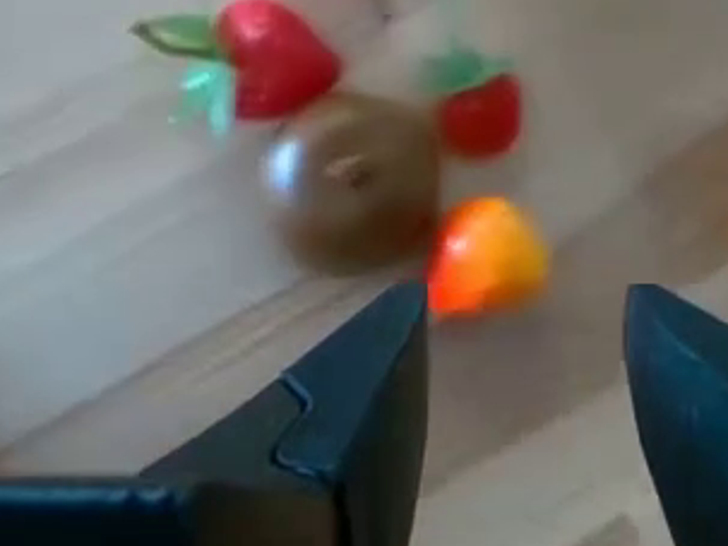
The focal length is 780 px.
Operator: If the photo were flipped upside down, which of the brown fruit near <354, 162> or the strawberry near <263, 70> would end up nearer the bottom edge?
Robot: the strawberry
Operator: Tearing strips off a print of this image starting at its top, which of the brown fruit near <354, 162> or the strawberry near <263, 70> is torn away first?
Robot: the strawberry
